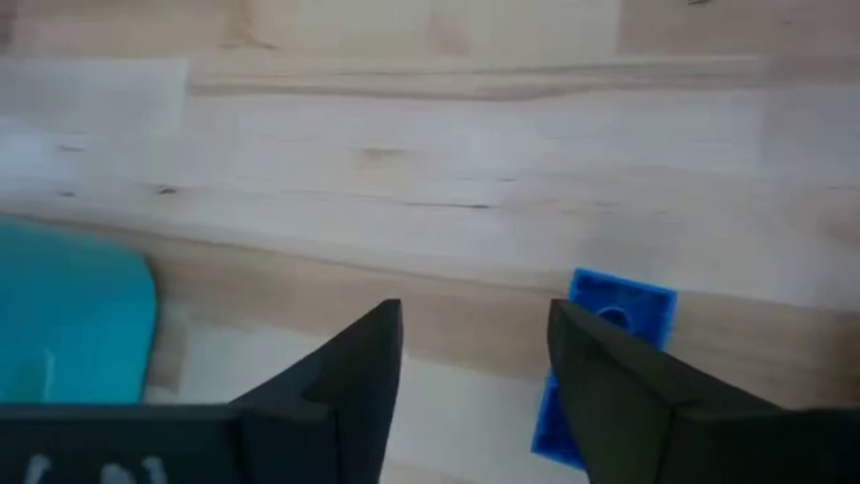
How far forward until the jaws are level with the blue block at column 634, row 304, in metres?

0.036 m

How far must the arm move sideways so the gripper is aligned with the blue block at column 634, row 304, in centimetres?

5.7 cm to the right

